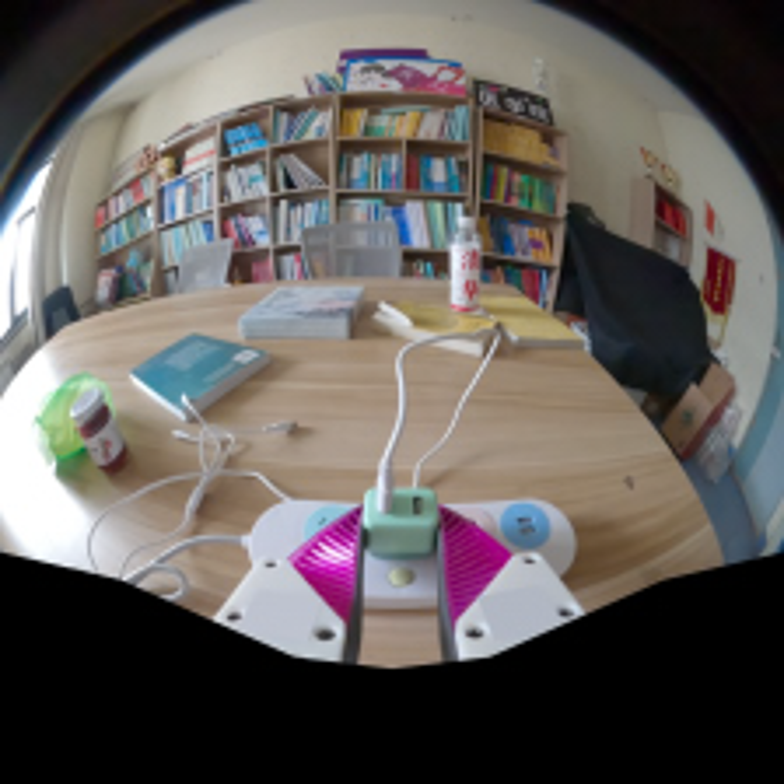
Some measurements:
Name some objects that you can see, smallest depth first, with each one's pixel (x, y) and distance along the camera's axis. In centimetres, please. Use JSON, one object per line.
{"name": "white charging cable", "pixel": [222, 439], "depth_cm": 30.5}
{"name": "teal book", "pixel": [197, 369], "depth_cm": 39.9}
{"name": "gray thick book", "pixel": [288, 313], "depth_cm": 52.3}
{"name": "clear plastic bottle", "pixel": [463, 253], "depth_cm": 53.4}
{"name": "yellow book", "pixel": [411, 320], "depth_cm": 54.2}
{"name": "yellow book", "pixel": [526, 323], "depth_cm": 57.5}
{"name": "gray chair", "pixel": [330, 250], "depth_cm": 126.0}
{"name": "wooden bookshelf", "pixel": [512, 148], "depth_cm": 132.6}
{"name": "wooden bookshelf", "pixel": [400, 148], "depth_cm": 142.2}
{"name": "gray chair", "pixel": [201, 267], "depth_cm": 159.8}

